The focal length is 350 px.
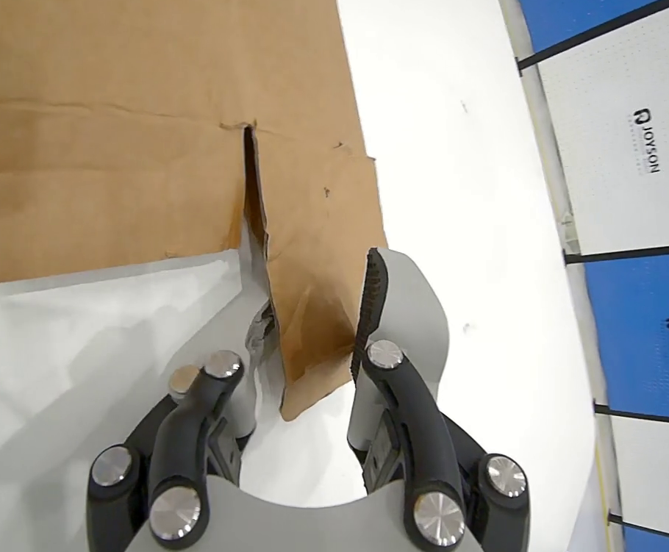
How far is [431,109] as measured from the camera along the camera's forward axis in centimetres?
22.8

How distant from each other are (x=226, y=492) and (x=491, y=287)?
0.24 m

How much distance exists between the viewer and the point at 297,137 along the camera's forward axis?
143mm

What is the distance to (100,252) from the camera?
0.322 ft

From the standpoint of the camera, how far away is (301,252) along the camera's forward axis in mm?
136

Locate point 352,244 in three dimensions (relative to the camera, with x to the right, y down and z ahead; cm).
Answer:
(0.7, -1.4, 15.6)

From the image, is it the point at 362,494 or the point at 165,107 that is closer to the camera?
the point at 165,107

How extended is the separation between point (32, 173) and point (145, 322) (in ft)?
0.17

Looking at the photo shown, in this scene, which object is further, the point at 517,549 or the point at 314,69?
the point at 314,69

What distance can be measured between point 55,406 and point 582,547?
11.658ft

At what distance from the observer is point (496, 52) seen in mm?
314

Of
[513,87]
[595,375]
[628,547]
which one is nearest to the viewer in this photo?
[513,87]

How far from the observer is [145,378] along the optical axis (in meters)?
0.11

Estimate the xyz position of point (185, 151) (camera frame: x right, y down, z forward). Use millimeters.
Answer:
(-49, -40, 113)

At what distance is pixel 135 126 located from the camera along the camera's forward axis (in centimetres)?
10.4

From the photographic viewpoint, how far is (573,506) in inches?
13.79

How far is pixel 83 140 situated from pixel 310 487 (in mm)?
147

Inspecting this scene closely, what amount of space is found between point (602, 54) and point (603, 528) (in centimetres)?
358.7

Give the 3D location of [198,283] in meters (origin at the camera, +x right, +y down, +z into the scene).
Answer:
(-0.047, 0.003, 0.118)

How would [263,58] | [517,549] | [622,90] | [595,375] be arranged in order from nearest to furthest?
[517,549]
[263,58]
[622,90]
[595,375]

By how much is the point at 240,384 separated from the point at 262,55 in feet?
0.42

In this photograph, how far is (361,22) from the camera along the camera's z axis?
0.614 ft

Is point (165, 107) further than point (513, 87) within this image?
No
